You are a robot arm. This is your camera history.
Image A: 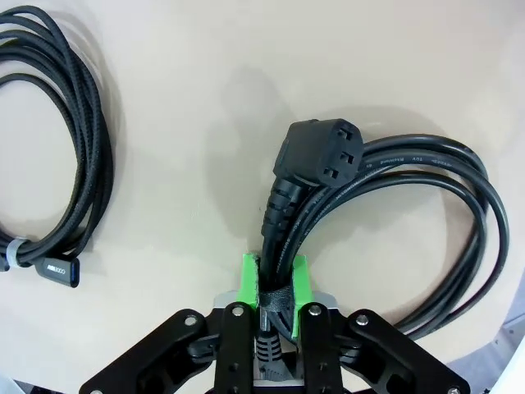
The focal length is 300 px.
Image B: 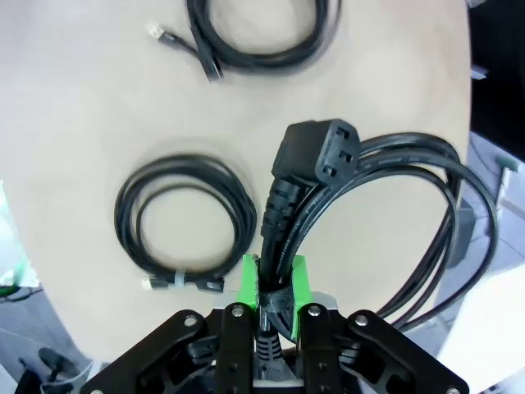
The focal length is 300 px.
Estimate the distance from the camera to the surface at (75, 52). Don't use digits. Twenty-three centimetres.
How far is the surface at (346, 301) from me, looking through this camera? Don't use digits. Thirty-eight centimetres.
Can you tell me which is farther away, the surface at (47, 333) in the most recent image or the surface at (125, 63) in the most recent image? The surface at (47, 333) in the most recent image.
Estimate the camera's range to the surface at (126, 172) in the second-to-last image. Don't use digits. Fourteen centimetres.
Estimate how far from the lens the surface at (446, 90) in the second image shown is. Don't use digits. Twenty-eight centimetres.
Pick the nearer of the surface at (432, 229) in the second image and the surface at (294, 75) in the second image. The surface at (294, 75) in the second image.
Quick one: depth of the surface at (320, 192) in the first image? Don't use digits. Twelve centimetres.
